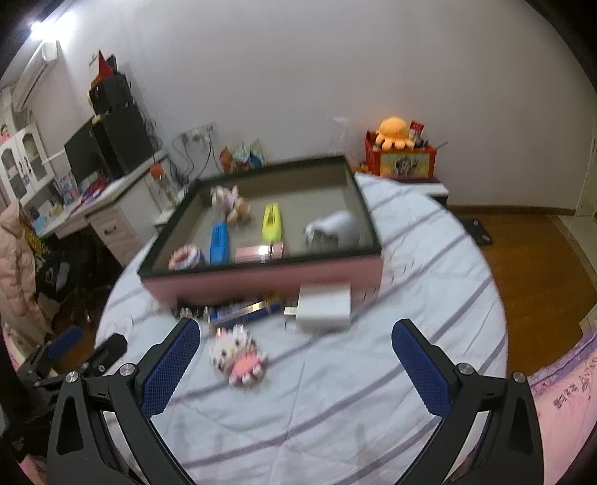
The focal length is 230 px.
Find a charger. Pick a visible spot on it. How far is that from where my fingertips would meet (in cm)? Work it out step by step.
Where the fingertips would meet: at (296, 319), depth: about 12.9 cm
Charger: at (324, 305), depth: about 20.8 cm
Forward = object depth - fingertip depth = 20.8 - 12.9 = 7.9 cm
Right of the fingertips: about 2.7 cm
Down from the fingertips: about 0.9 cm
Total distance = sqrt(forward^2 + right^2 + down^2) = sqrt(7.9^2 + 2.7^2 + 0.9^2) = 8.4 cm
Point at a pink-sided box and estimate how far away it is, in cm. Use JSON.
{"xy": [309, 189], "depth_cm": 39.5}
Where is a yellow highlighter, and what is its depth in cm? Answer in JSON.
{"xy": [272, 221], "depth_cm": 32.8}
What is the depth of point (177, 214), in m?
0.340
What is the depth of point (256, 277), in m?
0.227
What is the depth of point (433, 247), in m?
0.253
